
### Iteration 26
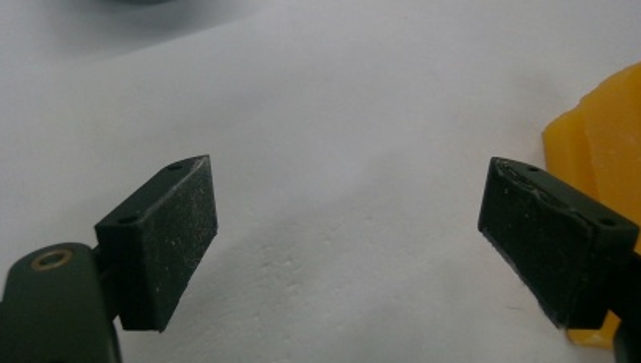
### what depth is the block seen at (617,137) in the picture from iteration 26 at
0.133 metres

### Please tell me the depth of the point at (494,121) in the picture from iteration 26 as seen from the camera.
0.179 metres


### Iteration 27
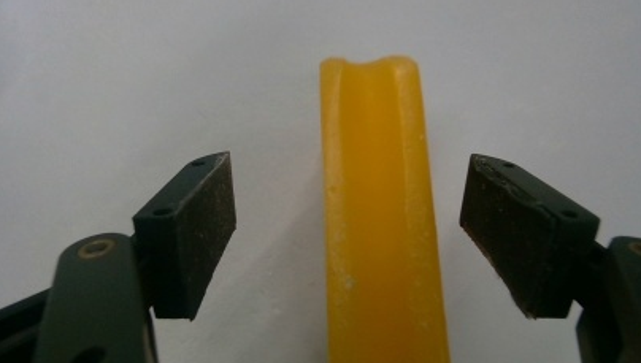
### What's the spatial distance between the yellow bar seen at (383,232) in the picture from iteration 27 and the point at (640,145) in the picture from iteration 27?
0.155 metres

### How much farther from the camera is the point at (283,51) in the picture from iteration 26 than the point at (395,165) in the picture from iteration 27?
0.091 metres

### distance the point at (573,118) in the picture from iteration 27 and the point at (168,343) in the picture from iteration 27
0.212 metres

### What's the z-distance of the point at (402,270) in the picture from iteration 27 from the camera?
0.084 metres

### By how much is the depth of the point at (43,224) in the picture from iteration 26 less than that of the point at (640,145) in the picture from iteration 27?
0.029 metres

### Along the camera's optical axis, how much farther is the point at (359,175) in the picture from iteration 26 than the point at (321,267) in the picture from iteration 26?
0.021 metres

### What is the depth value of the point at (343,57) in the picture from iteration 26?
0.185 metres

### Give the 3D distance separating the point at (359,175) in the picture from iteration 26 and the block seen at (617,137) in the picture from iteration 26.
0.103 metres

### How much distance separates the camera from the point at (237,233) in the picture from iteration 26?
0.135 metres

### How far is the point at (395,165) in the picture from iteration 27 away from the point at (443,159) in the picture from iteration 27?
0.080 metres

